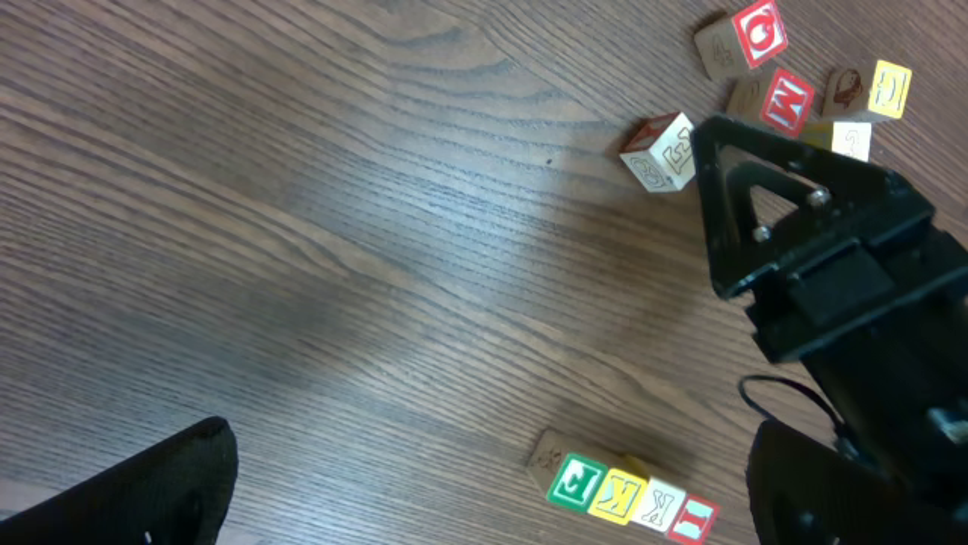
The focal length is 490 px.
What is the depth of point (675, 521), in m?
0.296
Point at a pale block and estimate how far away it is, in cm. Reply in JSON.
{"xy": [657, 153], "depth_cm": 25.7}
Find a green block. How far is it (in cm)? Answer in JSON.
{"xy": [580, 477], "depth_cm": 27.1}
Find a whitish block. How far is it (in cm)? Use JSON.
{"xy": [841, 137], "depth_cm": 29.2}
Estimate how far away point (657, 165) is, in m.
0.261
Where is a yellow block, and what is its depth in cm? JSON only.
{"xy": [620, 494], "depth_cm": 28.1}
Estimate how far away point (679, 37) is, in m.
0.285
